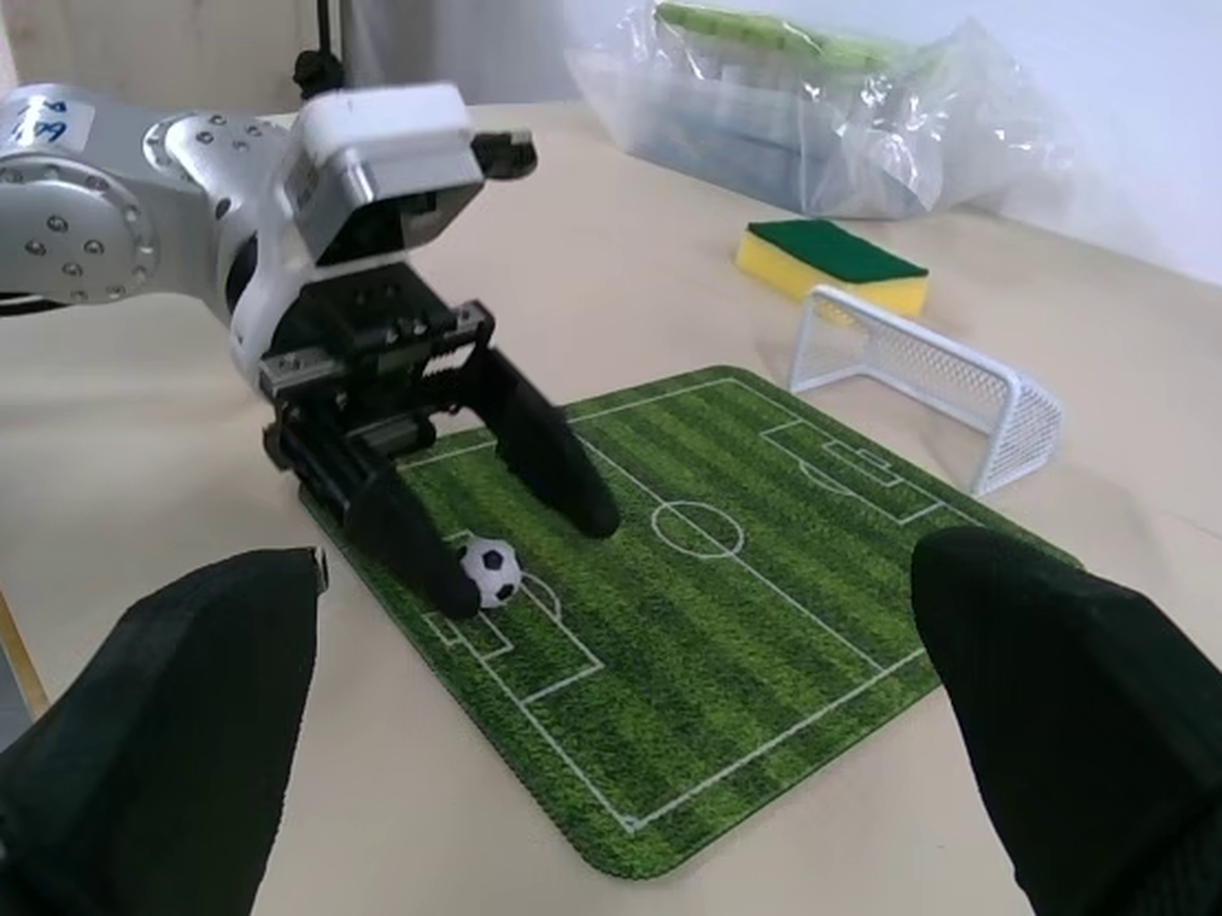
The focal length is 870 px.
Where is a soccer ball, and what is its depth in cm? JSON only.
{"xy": [489, 560], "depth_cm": 28.0}
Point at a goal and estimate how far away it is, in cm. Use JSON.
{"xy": [850, 346], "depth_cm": 49.1}
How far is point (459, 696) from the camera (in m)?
0.25
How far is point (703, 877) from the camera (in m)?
0.21
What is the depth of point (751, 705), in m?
0.25
